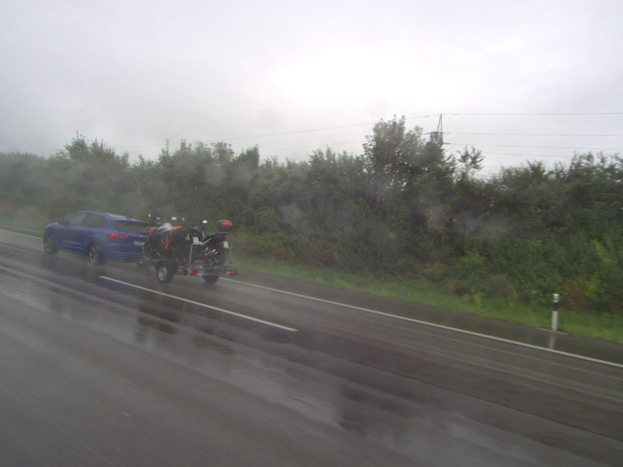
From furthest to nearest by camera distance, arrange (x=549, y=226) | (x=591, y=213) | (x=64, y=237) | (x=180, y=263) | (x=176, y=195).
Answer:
1. (x=176, y=195)
2. (x=549, y=226)
3. (x=591, y=213)
4. (x=64, y=237)
5. (x=180, y=263)

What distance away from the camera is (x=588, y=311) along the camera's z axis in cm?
1308

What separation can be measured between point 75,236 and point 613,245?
62.7 ft

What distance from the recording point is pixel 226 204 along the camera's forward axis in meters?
26.9

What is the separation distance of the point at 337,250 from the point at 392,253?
2.70 meters

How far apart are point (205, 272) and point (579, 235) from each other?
1493cm

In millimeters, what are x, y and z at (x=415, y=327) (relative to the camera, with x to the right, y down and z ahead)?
(2036, 1774, 7409)

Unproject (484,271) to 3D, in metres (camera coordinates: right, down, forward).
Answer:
(7.15, 1.52, 15.65)

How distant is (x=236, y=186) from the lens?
2703 centimetres

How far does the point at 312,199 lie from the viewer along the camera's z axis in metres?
24.3

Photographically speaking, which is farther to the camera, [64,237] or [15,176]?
[15,176]

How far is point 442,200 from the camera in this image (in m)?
20.3

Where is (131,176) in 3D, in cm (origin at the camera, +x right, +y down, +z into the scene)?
(-1628, -491, 3526)

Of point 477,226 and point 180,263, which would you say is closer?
point 180,263

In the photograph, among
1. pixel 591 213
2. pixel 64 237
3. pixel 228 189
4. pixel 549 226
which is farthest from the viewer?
pixel 228 189

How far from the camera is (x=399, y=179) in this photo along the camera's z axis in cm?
2258

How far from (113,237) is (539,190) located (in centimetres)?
1766

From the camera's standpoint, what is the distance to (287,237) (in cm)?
2092

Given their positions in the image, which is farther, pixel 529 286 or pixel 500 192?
pixel 500 192

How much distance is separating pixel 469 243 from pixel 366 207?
6.43 metres

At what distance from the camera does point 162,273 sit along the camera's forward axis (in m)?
11.2

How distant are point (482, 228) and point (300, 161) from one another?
11.3m

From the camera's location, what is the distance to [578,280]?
547 inches
